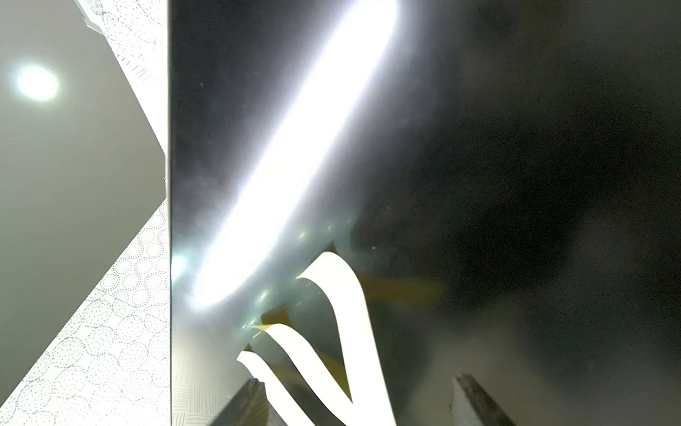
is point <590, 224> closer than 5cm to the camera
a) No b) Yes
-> a)
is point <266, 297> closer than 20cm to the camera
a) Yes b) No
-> a)
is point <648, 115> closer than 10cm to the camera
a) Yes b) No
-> a)
